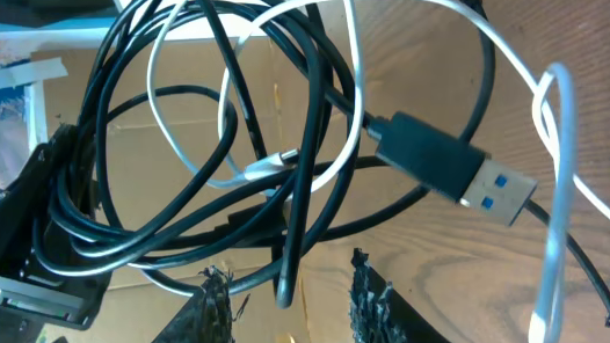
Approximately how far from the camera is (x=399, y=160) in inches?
5.76

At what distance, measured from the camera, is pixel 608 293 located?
0.201 meters

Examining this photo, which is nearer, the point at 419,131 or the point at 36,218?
the point at 419,131

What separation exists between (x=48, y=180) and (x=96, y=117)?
0.130 ft

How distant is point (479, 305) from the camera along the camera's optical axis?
0.301 meters

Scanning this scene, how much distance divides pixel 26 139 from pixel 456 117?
94.9 centimetres

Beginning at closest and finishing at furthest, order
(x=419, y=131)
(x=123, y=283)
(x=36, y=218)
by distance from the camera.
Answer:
(x=419, y=131) → (x=36, y=218) → (x=123, y=283)

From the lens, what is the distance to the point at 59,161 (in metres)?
0.179

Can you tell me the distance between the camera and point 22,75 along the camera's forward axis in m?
0.849

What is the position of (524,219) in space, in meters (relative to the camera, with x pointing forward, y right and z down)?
(0.248, 0.139, 0.030)

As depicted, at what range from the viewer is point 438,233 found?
34.4 centimetres

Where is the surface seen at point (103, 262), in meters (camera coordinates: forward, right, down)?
(0.165, -0.091, 0.041)

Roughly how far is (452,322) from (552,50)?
0.235 meters

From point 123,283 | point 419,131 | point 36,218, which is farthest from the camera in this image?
point 123,283

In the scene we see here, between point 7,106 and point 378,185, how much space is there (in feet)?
2.945

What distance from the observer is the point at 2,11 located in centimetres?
85.0

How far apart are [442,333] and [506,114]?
21.5cm

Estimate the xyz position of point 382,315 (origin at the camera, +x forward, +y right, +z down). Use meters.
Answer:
(0.073, 0.014, 0.027)

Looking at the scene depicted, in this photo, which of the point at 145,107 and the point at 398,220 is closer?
the point at 398,220

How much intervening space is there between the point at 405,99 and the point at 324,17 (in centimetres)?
26.6

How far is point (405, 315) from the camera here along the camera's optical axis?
70 millimetres

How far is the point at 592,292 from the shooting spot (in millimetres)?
211
